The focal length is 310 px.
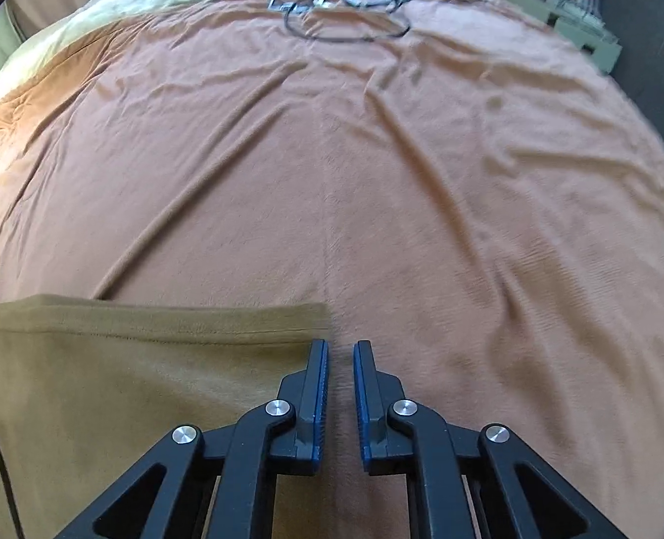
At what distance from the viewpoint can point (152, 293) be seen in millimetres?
152

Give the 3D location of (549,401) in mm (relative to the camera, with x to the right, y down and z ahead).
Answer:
(94, 58, 105)

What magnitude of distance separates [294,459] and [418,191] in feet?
0.471

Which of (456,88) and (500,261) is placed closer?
(500,261)

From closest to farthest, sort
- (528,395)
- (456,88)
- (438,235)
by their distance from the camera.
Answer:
(528,395)
(438,235)
(456,88)

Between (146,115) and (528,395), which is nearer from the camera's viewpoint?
(528,395)

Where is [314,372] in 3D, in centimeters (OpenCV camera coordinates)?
(-0.6, 3.3, 9.7)

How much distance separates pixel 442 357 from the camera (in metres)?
0.123

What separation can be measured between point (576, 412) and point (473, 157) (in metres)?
0.154

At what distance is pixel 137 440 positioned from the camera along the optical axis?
11.6 cm

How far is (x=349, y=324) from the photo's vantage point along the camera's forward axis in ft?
0.440

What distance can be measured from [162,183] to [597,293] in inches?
10.83

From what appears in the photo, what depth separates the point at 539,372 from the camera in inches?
4.42

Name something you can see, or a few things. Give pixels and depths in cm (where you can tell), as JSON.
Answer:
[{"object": "shelf", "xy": [571, 3]}, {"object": "bedspread", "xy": [393, 160], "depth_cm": 17.7}]

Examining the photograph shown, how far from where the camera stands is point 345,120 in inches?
7.84

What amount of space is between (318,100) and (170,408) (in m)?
0.220

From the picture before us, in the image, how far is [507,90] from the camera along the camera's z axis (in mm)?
209

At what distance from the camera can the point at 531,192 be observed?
157mm
